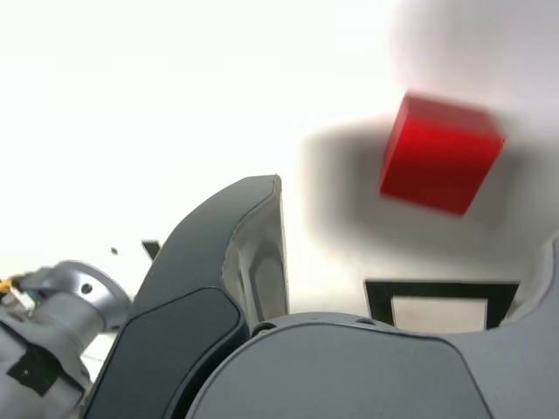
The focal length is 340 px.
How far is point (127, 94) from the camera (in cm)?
22.3
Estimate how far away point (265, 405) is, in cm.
5.1
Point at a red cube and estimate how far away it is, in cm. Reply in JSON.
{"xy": [443, 147], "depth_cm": 14.2}
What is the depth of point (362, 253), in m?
0.237
